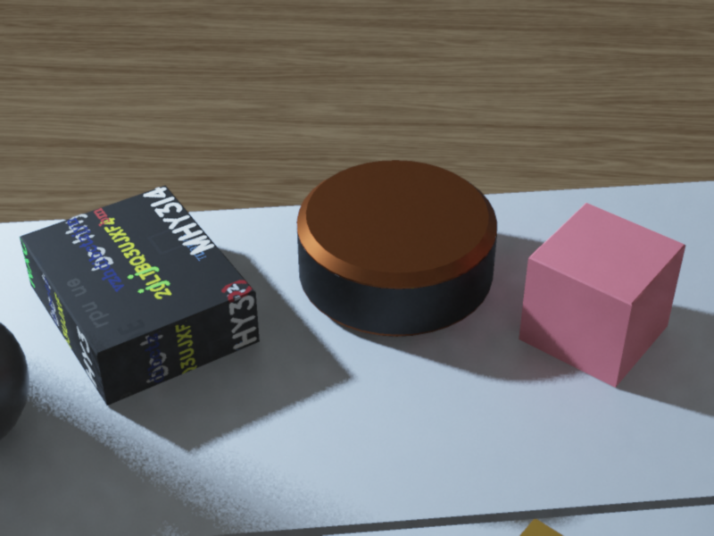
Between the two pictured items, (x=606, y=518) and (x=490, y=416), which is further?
(x=606, y=518)

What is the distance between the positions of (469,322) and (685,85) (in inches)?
97.90

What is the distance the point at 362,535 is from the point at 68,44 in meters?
2.500

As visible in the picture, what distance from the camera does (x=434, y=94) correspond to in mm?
2812

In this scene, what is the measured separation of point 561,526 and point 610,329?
28.0 cm

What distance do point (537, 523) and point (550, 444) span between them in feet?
0.853

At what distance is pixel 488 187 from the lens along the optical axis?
2536 millimetres

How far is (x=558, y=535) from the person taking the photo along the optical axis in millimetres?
693

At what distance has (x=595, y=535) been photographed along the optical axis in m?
0.704

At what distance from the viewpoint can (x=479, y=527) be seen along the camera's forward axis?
0.708 metres

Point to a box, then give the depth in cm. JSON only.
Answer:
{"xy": [139, 292], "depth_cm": 47.8}

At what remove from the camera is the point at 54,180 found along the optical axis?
8.392 ft

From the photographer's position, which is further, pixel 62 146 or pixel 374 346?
pixel 62 146

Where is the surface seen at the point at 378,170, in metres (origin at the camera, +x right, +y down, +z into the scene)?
(0.010, -0.043, 0.530)

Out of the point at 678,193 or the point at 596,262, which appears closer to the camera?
the point at 596,262

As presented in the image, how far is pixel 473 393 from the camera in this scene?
1.560ft

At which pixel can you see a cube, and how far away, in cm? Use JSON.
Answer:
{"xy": [600, 292], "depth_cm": 45.5}

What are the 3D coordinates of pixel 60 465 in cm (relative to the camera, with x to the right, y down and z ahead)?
(-11.0, 7.4, 44.8)

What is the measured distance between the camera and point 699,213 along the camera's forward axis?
22.15 inches
